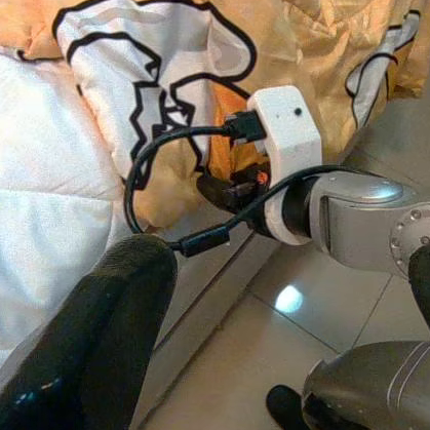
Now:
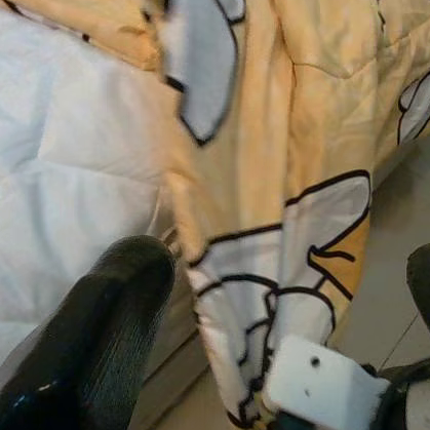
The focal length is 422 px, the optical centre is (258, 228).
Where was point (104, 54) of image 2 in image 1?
[42, 75]
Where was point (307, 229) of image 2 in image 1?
hidden
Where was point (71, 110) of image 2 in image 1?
[15, 134]
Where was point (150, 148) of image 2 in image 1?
[99, 164]
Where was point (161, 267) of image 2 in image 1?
on the gripper
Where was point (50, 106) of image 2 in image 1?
out of view
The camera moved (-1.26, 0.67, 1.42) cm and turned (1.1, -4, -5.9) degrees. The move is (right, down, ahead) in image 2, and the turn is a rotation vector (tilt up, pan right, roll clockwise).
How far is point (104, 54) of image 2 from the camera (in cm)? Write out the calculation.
Same point in image 1: (42, 75)
Lens distortion: small
With the camera's turn undone = (42, 75) rotated by (-1.1, 4, 5.9) degrees = (95, 70)
Parallax in y = 70 - 54 = 16 px
Pixels from centre = 70 - 228 = -158 px
Depth = (focal length * move down - pixels from centre * move ahead) / parallax = (422 * 0.67 - (-158) * 1.42) / 16 = (282.74 - (-224.36)) / 16 = 507.1 / 16 = 31.7 cm
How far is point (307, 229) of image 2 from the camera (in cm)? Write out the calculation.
Same point in image 1: hidden, so can't triangulate
Depth ≈ 37.8 cm
